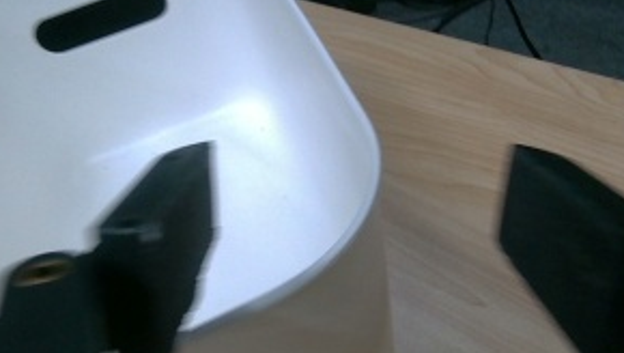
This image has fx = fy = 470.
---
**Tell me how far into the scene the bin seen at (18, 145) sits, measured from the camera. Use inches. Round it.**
11

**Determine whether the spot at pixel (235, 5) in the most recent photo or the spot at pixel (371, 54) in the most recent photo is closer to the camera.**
spot at pixel (235, 5) in the most recent photo

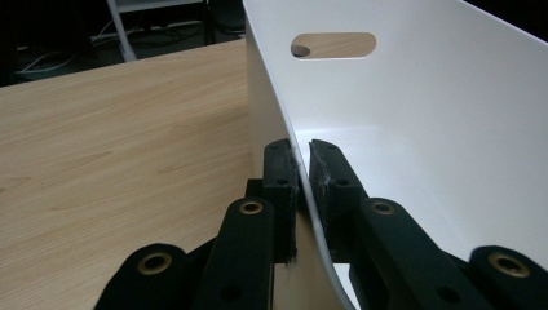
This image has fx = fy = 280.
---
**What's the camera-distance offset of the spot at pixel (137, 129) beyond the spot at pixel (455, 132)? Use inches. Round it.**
3

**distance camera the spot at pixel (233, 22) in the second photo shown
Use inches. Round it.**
41

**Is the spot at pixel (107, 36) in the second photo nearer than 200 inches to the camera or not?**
yep

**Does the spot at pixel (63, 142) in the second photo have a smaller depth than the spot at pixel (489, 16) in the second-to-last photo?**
yep

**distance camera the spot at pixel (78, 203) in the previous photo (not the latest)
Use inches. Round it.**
12

